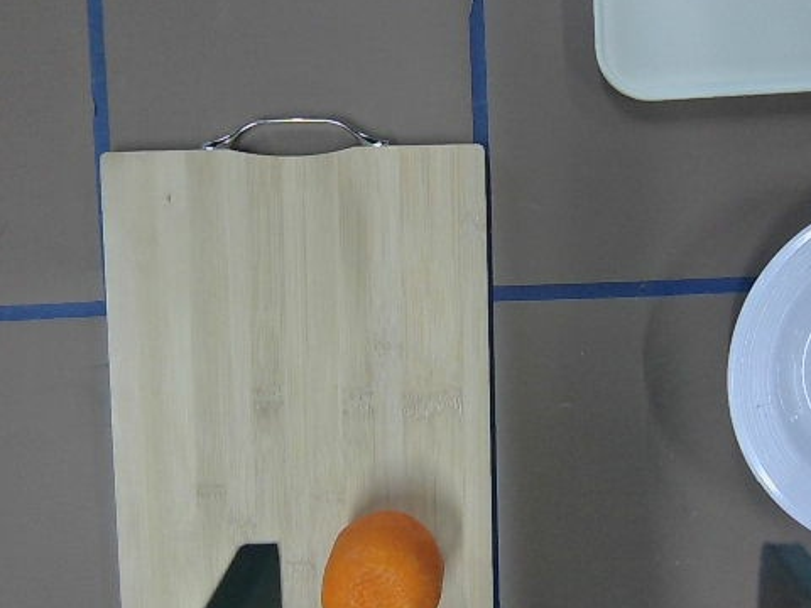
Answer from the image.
Prompt: Is the orange on the left or right of the gripper as seen in the photo? Answer in a sentence.
Response: Relative to the end effector, the orange falls on the left.

Prompt: Robot self-check: advance 50 cm in gripper direction; still short of the orange?
Response: No.

